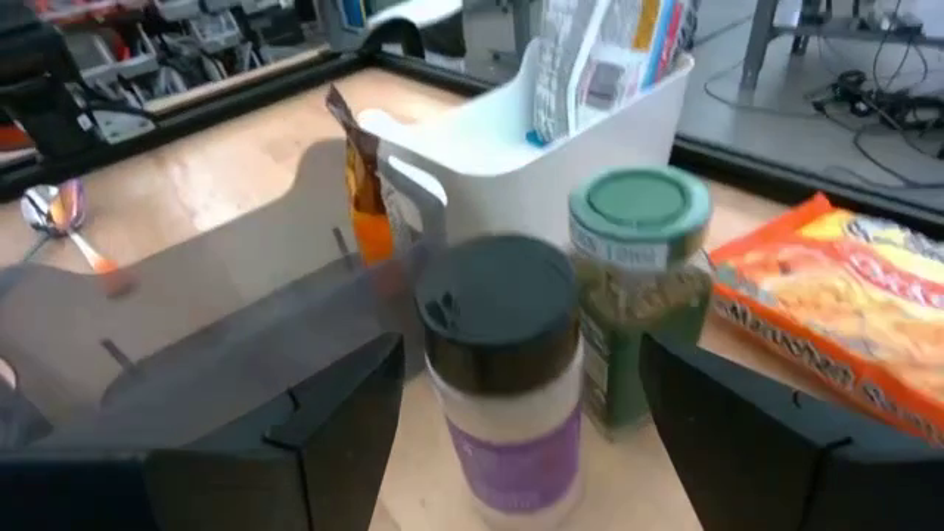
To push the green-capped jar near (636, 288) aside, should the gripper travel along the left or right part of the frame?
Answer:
right
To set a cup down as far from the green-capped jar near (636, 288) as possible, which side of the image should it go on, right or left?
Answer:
left
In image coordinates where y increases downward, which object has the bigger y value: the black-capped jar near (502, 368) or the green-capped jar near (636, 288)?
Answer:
the black-capped jar
